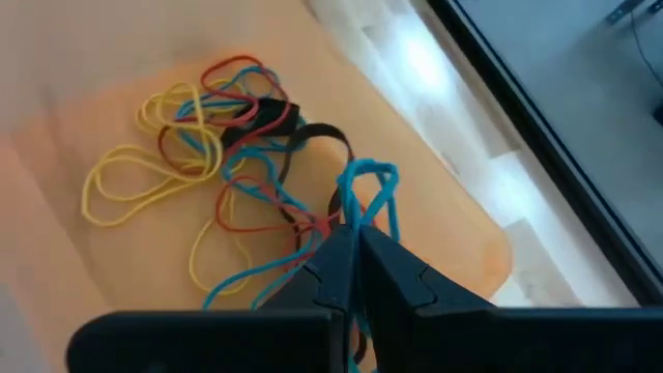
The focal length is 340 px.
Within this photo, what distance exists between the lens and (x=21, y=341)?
0.528 feet

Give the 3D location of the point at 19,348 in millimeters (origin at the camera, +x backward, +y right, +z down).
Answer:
(-160, -148, 78)

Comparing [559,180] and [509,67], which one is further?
[509,67]

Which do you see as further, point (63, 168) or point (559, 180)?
point (559, 180)

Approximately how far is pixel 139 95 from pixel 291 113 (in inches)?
4.09

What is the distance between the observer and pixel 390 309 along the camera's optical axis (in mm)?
75

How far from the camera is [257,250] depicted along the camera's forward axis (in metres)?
0.204

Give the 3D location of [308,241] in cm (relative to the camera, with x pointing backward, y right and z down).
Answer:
(-19.8, -1.3, 3.3)

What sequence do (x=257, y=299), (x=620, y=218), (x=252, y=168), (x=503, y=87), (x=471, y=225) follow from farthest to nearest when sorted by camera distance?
(x=503, y=87)
(x=620, y=218)
(x=471, y=225)
(x=252, y=168)
(x=257, y=299)

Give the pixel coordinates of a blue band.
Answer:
[365, 192]

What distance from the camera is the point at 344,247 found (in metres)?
0.087

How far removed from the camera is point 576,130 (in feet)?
5.703

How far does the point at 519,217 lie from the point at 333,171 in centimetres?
15.9

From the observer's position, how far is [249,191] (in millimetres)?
213

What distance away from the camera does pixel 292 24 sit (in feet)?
0.966

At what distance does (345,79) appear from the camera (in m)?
0.284

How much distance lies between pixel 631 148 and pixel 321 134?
2.240m

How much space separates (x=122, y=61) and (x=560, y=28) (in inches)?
103.76
